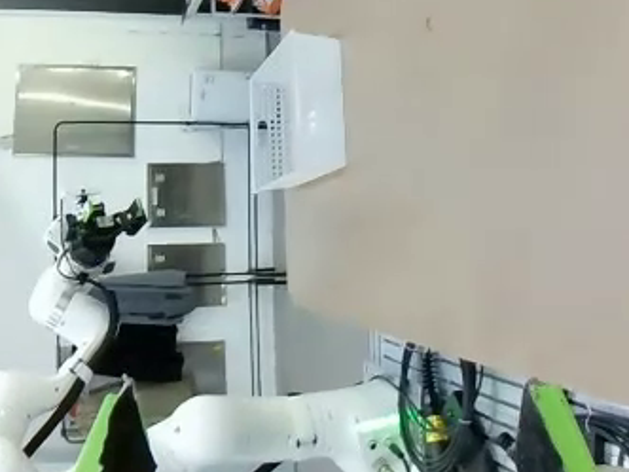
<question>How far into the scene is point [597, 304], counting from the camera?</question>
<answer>roughly 48.8 cm</answer>
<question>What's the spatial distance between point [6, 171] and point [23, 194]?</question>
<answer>roughly 17.5 cm</answer>
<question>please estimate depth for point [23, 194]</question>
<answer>roughly 391.7 cm</answer>
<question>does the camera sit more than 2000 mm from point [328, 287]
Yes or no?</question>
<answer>no</answer>
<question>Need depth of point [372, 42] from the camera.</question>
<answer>roughly 87.2 cm</answer>
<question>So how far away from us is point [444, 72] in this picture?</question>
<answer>roughly 69.3 cm</answer>
